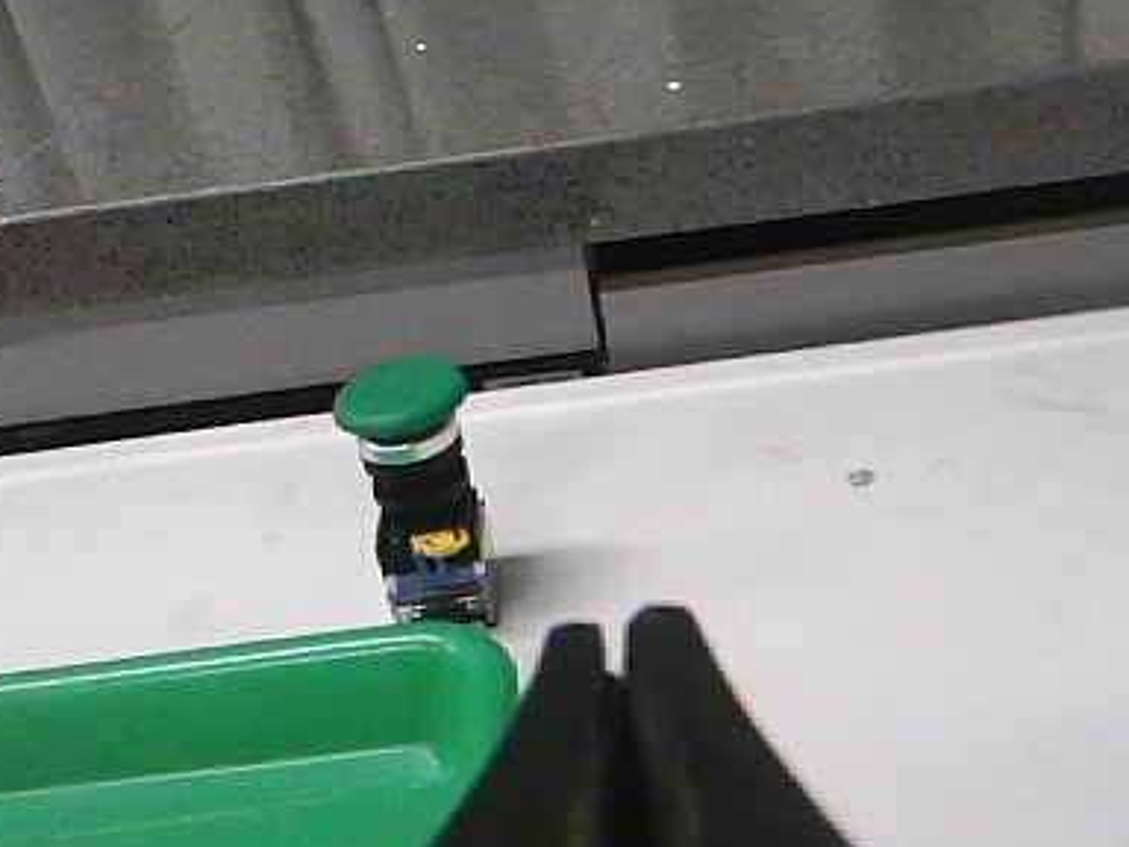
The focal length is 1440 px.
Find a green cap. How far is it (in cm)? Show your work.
Location: (395, 401)
Edges: (336, 399), (460, 399)
Size in the image = 460 - 336 = 124 px
True size ~ 3.5 cm
Distance = focal length * true size / size in the image = 1440 * 3.5 / 124 = 40.6 cm
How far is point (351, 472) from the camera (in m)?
0.53
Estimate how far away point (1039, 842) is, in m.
0.33
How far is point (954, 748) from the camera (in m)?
0.36
